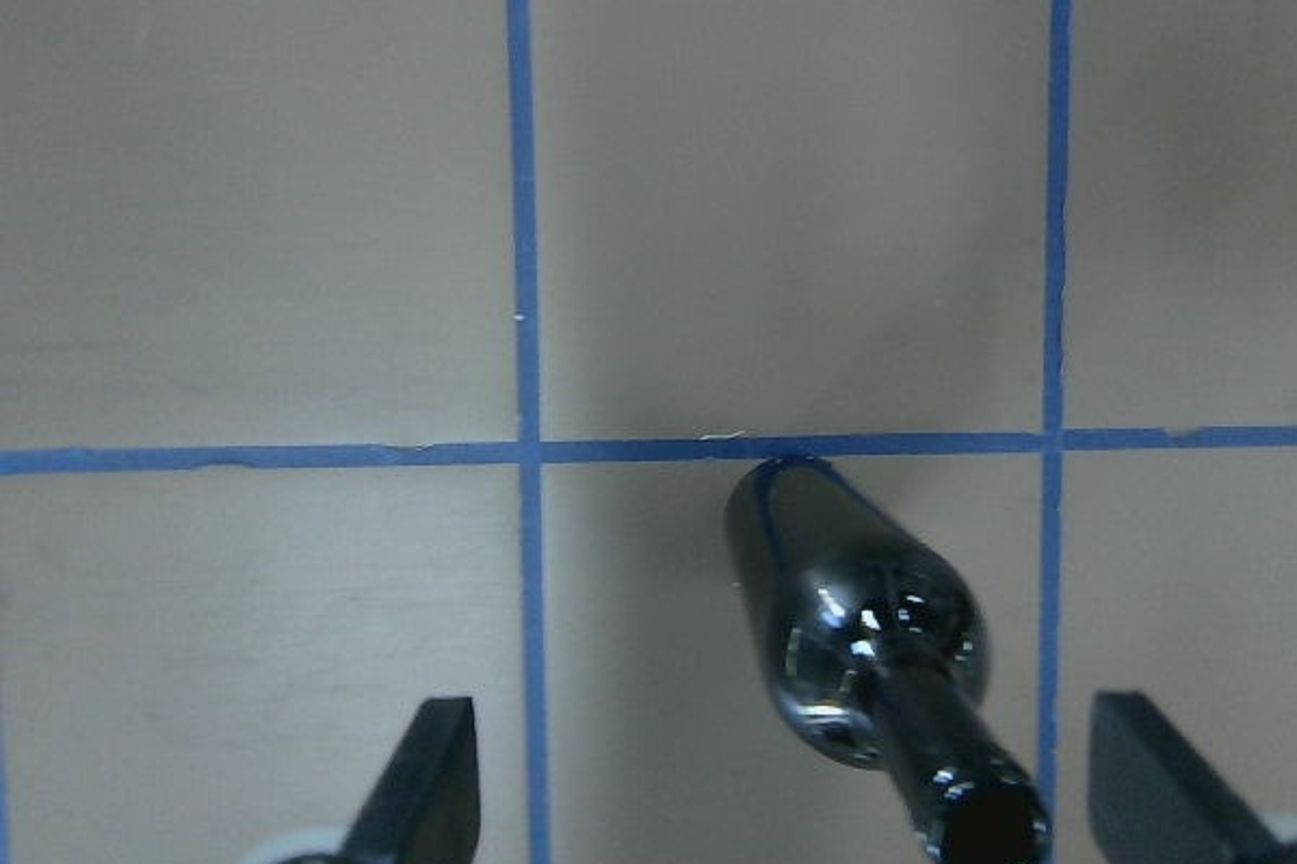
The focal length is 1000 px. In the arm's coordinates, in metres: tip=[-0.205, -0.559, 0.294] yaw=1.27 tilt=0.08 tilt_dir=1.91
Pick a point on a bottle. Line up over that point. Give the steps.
Bottle: at (856, 613)
Going straight down, the gripper lands at: (683, 448)
Error right in the image ≈ 0.041 m
Error up in the image ≈ -0.025 m
Image right, in the arm's axes = (cos(yaw), sin(yaw)) = (cos(1.27), sin(1.27)) = (0.296, 0.955)
Image up, in the arm's axes = (-sin(yaw), cos(yaw)) = (-0.955, 0.296)
Move = error right × image right + error up × image up = 0.041 × (0.296, 0.955) + (-0.025) × (-0.955, 0.296) = (0.036, 0.032) m
New position = tip + move = (-0.205, -0.559) + (0.036, 0.032) = (-0.169, -0.527) m
Length of the move = √(0.036² + 0.032²) = 0.048 m
Lined up before the move (within 0.02 m)? 0.048 ≥ 0.02, so no
